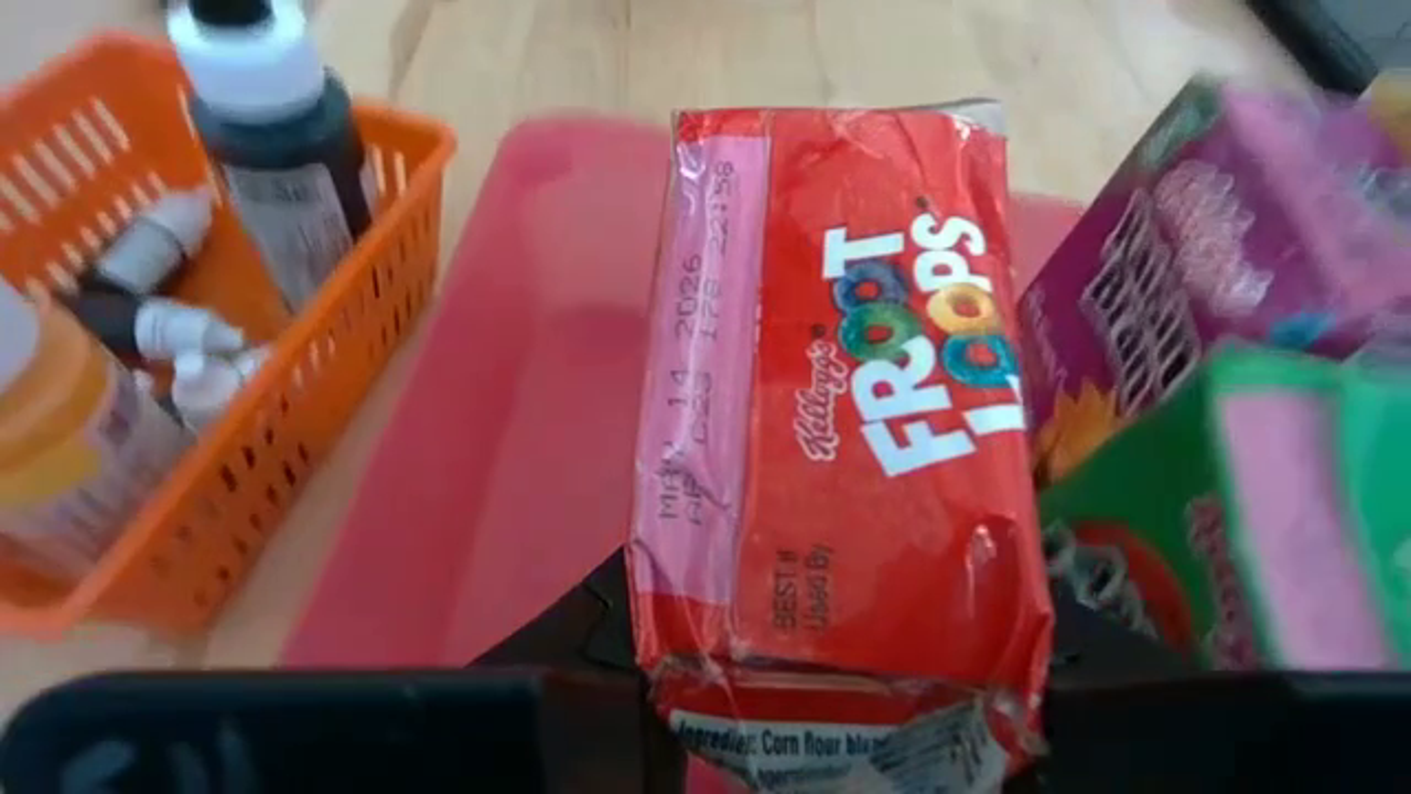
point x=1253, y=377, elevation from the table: 4.8 inches
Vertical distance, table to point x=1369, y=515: 4.8 inches
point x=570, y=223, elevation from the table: 1.3 inches
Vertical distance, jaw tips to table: 3.7 inches
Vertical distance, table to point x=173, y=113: 1.5 inches
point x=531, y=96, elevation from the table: 0.0 inches
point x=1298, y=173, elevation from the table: 4.8 inches
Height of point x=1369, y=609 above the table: 4.8 inches
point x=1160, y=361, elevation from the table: 3.6 inches
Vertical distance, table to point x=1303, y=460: 4.8 inches
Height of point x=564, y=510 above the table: 0.0 inches
